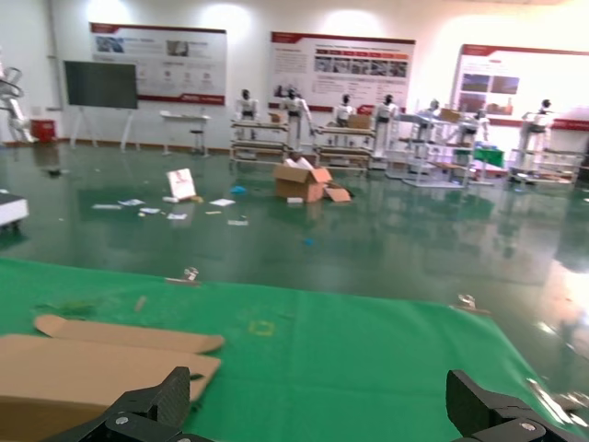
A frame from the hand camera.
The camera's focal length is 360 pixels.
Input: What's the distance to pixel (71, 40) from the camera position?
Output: Relative to the camera, pixel (71, 40) sits at a depth of 610.3 centimetres.
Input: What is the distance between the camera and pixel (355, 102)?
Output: From the viewpoint of this photo, pixel (355, 102) is 623.7 centimetres away.
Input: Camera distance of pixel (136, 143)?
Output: Pixel (136, 143) sits 666.0 centimetres from the camera.
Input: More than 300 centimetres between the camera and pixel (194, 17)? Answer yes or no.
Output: Yes
